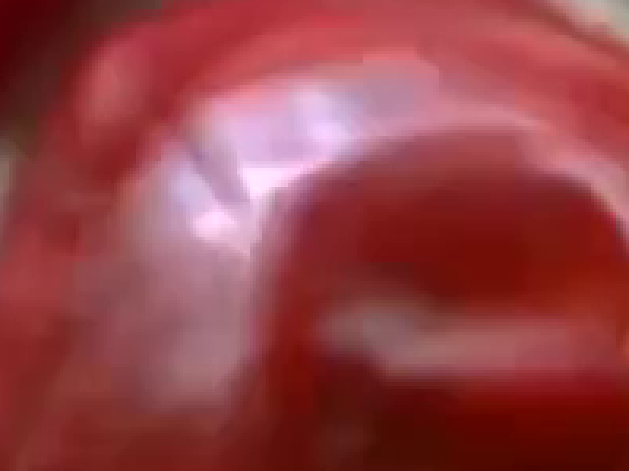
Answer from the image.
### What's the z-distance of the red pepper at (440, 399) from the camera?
62 millimetres

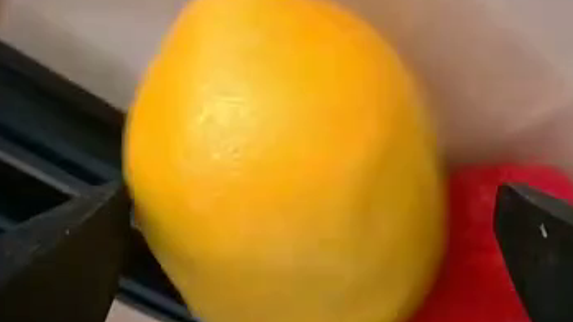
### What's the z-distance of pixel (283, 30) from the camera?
106 millimetres

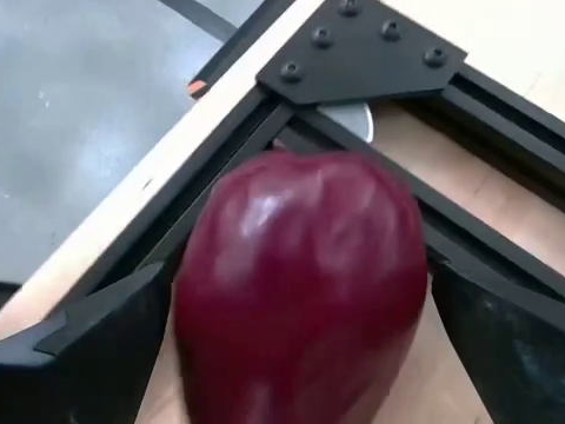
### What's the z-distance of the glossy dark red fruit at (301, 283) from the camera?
90 millimetres

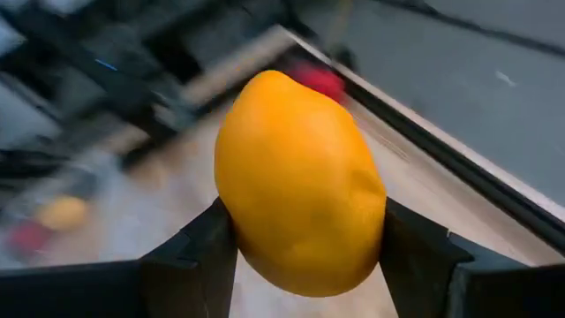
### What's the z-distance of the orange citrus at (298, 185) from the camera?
75 millimetres

